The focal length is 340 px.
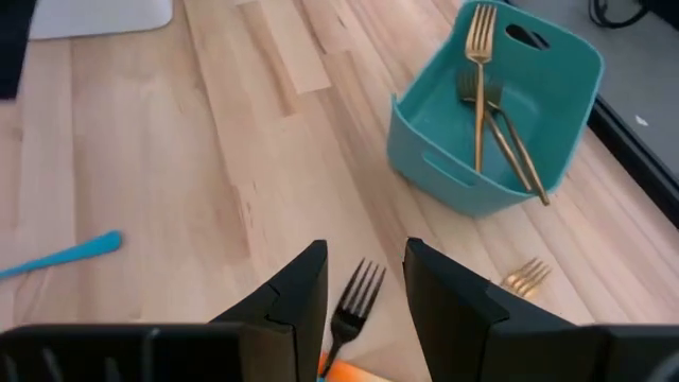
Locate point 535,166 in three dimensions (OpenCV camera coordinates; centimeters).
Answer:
(18.0, -2.5, 31.0)

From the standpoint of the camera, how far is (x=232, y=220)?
311 millimetres

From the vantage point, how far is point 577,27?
1.769 m

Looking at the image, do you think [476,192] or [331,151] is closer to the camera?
[476,192]

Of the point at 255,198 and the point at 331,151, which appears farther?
the point at 331,151

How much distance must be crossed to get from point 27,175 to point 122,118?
98 mm

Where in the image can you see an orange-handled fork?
(355, 302)

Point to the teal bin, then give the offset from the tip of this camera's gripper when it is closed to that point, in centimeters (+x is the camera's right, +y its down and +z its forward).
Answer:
(424,150), offset (5.9, -5.3, 16.3)

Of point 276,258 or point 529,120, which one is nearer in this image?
point 276,258

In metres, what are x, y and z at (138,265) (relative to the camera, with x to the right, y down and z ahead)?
(-0.167, 0.061, 0.287)

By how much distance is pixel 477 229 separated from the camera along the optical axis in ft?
1.049

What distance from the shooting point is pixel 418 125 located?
14.50 inches

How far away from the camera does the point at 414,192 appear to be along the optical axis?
1.095 ft

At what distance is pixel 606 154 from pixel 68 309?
531 millimetres

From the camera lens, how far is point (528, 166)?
0.265m

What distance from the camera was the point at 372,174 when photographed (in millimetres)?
341

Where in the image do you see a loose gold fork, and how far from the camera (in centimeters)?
(527, 277), 29.8 centimeters

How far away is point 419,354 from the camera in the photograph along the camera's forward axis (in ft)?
0.877

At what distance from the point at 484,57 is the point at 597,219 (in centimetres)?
19.5

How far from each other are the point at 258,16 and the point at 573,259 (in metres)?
0.449
